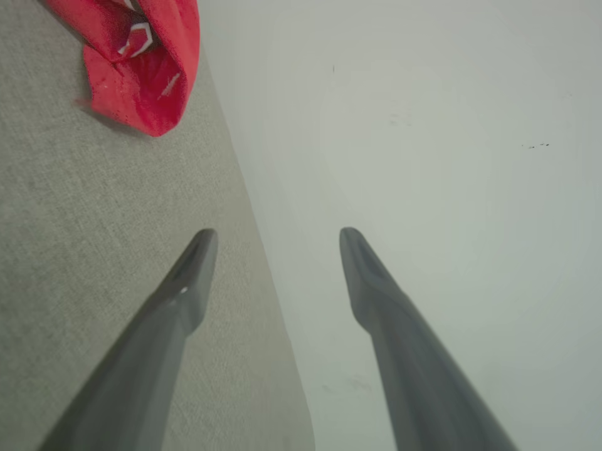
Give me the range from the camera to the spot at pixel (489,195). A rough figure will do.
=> Approx. 0.61 m
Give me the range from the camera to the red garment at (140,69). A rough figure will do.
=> Approx. 0.19 m
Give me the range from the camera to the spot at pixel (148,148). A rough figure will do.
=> Approx. 0.21 m
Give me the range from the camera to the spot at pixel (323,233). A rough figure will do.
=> Approx. 0.68 m
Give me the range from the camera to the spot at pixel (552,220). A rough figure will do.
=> Approx. 0.62 m
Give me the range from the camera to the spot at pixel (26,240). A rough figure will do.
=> Approx. 0.13 m
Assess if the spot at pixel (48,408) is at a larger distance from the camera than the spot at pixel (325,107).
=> No
